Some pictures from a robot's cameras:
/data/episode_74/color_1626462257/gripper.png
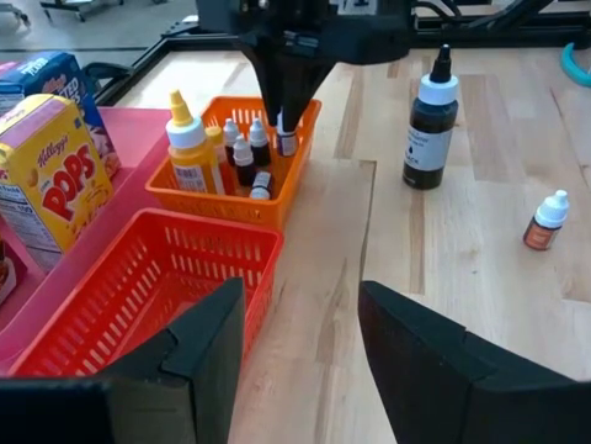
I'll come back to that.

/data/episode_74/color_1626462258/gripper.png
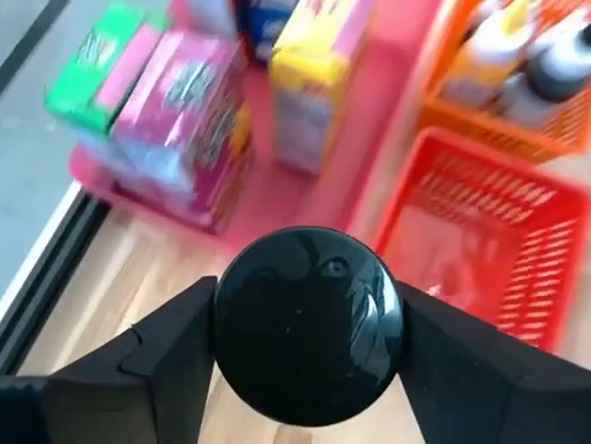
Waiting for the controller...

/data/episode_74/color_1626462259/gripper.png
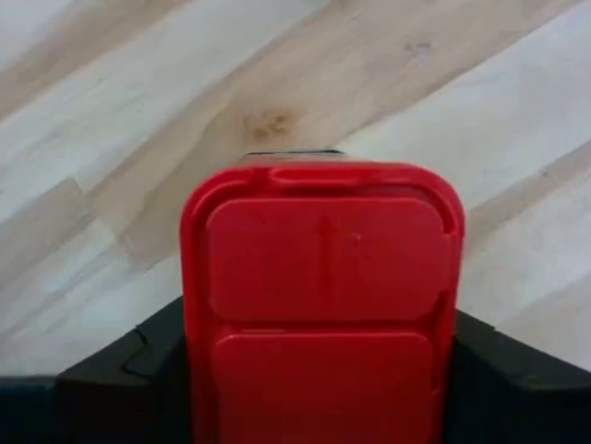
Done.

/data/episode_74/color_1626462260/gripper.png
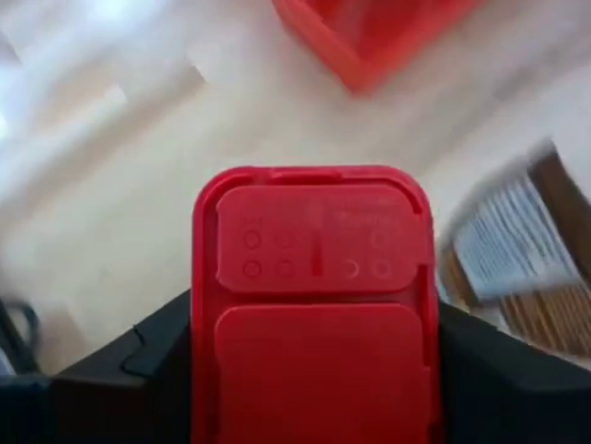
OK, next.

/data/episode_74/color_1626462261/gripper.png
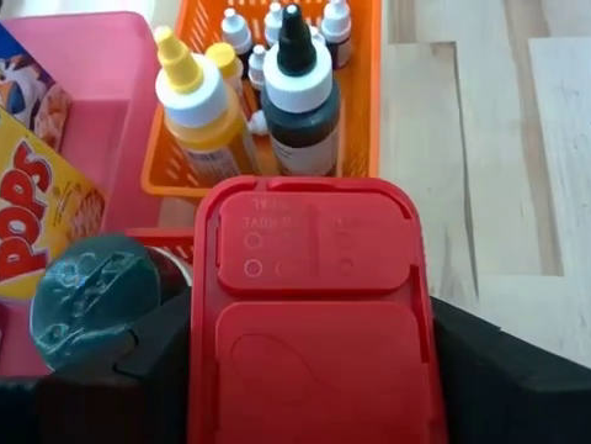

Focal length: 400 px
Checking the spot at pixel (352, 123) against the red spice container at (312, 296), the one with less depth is the red spice container at (312, 296).
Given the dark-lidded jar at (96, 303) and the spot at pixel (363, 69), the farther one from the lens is the spot at pixel (363, 69).
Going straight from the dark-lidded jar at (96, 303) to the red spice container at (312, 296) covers 0.071 meters.
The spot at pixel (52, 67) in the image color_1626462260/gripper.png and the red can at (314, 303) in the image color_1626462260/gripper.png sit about 0.293 meters from each other.
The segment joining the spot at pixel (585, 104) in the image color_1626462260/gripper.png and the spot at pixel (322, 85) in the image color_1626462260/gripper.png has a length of 0.174 meters.
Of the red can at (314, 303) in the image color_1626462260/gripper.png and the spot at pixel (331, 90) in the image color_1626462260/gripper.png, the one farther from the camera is the spot at pixel (331, 90) in the image color_1626462260/gripper.png.
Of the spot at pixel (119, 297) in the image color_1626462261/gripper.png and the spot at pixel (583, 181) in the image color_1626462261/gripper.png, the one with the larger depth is the spot at pixel (583, 181) in the image color_1626462261/gripper.png.
